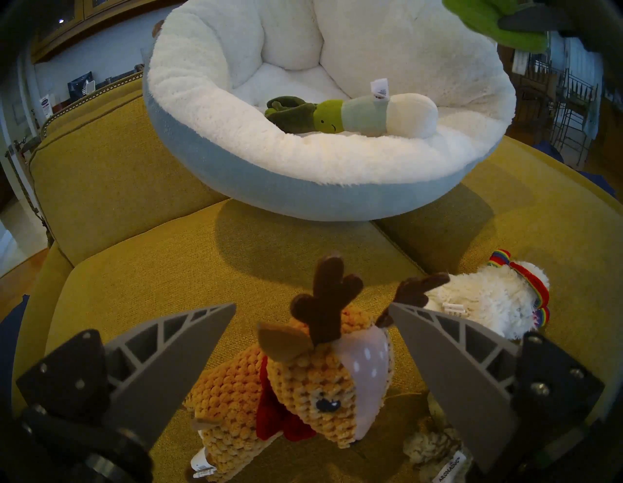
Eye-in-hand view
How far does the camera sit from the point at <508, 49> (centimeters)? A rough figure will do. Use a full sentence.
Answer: In camera coordinates, the point at <508, 49> has a depth of 194 cm.
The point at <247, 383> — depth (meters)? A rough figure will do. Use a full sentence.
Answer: The point at <247, 383> has a depth from the camera of 0.13 m.
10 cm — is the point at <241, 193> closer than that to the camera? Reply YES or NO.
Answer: NO
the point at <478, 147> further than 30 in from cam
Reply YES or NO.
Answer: NO
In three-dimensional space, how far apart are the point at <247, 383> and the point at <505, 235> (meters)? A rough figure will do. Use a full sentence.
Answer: The direct distance between the point at <247, 383> and the point at <505, 235> works out to 0.37 m.
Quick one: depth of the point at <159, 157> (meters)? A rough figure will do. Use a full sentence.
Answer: From where the picture was taken, the point at <159, 157> is about 0.42 m away.
